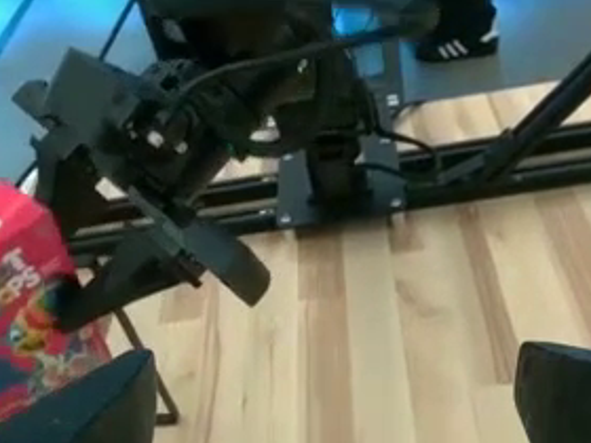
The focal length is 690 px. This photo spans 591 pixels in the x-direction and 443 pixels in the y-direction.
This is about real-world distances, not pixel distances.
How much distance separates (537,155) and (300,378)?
342 mm

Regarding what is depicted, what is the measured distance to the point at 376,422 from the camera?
511 millimetres

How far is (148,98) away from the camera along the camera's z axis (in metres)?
0.32

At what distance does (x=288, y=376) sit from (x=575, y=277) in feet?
0.85

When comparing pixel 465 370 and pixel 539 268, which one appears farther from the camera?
pixel 539 268

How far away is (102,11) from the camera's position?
357.7 centimetres

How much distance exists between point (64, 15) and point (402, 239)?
343.9cm

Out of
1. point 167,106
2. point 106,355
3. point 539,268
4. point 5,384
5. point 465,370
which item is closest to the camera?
point 167,106

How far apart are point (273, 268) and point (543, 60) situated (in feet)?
6.95

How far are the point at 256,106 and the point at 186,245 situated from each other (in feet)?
0.28

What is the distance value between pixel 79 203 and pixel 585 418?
35.6 cm

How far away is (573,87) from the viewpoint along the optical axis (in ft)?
2.06

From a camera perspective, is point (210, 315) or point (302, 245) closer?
point (210, 315)

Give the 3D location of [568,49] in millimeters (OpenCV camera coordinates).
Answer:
(975, -612, 2511)

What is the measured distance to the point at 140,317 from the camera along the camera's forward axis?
2.124 feet

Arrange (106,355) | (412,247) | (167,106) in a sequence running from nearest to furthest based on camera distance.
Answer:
1. (167,106)
2. (106,355)
3. (412,247)

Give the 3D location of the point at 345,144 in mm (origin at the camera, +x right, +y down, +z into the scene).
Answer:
(46, -72, 655)

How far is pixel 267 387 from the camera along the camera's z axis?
0.56m

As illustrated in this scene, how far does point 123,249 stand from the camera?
0.35m

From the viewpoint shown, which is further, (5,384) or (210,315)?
(210,315)

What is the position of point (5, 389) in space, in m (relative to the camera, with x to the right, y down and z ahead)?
(-0.158, 0.091, 0.359)

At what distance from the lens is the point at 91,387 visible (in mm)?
88

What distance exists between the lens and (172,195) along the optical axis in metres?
0.36
